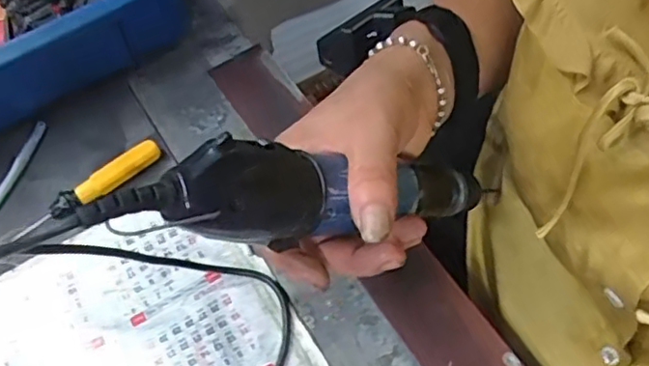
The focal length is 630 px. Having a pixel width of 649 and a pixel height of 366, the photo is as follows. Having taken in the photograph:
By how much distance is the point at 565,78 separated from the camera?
304mm

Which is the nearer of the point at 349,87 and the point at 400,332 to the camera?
the point at 349,87

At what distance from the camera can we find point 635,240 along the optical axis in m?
0.304

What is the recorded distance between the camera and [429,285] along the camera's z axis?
0.385 meters

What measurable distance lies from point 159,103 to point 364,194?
0.253 m

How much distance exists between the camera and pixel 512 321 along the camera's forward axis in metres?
0.446

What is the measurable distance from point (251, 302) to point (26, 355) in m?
0.143

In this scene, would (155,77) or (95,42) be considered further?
(155,77)

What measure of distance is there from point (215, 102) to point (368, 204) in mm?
227

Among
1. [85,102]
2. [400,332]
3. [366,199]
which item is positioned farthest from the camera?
[85,102]

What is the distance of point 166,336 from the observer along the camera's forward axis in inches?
15.24

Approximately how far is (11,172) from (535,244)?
1.212ft

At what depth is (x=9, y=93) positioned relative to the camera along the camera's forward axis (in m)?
0.424

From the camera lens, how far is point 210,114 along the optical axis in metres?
0.463

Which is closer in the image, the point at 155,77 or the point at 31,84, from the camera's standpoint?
the point at 31,84

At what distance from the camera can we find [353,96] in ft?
1.029

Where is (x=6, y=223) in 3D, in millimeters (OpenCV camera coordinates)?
(-217, 28, 423)

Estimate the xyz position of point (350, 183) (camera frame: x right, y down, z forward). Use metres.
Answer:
(0.011, 0.000, 0.282)

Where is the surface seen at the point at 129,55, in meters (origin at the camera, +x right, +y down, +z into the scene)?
(-0.144, -0.094, 0.463)

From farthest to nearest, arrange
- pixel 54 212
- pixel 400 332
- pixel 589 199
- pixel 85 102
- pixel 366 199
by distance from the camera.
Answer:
pixel 85 102
pixel 54 212
pixel 400 332
pixel 589 199
pixel 366 199

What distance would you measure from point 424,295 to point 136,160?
0.703 ft

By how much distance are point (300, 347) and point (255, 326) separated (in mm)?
31

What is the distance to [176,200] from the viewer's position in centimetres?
23.6
